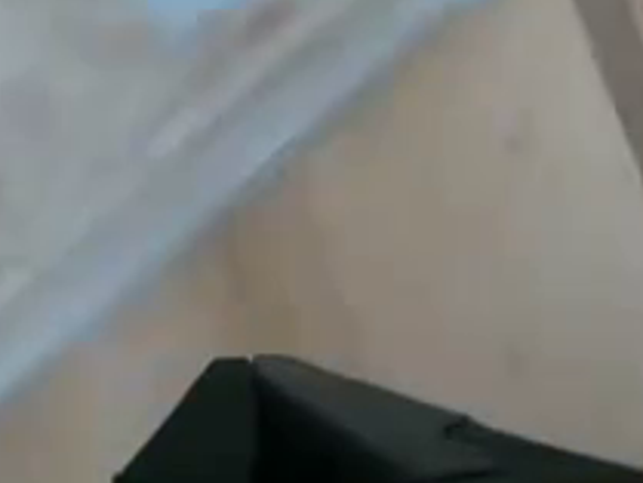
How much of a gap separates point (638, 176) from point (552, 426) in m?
0.039

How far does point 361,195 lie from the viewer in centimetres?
15.4

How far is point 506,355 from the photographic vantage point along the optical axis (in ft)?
0.506

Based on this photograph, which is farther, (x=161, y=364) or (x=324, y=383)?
(x=161, y=364)

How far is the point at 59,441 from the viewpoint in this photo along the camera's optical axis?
152 mm

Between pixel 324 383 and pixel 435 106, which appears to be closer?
pixel 324 383

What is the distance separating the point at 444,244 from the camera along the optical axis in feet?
0.506

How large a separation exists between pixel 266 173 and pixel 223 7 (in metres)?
0.027

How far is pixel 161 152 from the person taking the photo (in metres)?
0.153

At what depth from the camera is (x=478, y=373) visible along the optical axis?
0.154 m

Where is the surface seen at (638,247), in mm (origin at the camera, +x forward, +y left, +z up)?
(155, -45, -1)

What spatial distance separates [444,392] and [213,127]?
0.053m

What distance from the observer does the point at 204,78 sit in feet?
0.504

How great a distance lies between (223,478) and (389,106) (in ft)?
0.294

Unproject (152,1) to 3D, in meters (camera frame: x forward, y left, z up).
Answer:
(0.153, 0.027, 0.038)

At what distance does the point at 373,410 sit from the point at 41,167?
86 mm

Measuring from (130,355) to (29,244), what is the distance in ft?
0.078

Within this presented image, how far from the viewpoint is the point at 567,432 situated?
154 millimetres

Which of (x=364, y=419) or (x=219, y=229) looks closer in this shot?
(x=364, y=419)

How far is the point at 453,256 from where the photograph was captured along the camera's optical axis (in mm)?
154

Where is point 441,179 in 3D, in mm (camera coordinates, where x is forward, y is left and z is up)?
(154, -17, 9)
